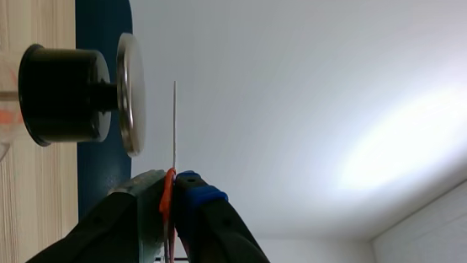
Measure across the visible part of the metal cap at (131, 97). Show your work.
Actual size ~ 4.7 cm
Edge pixels: (128, 33), (134, 156)
Apparent size = sqrt((134 - 128)**2 + (156 - 33)**2) = 123 px
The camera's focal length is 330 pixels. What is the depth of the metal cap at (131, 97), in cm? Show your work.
Distance from the camera = focal length * actual size / apparent size = 330 * 4.7 / 123 = 12.6 cm
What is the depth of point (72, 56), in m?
0.120
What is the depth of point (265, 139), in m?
1.481
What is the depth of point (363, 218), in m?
2.253
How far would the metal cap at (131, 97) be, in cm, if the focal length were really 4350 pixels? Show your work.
Distance from the camera = focal length * actual size / apparent size = 4350 * 4.7 / 123 = 166.2 cm
